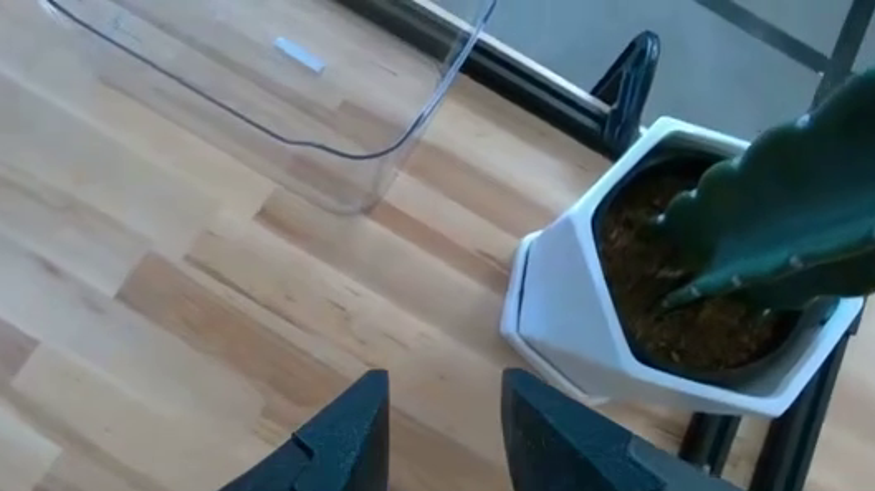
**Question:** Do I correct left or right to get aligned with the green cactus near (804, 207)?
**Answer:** right

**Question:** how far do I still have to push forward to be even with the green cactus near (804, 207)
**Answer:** roughly 2.8 inches

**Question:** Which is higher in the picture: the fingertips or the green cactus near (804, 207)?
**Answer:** the green cactus near (804, 207)

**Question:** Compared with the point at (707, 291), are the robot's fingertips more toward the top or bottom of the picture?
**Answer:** bottom

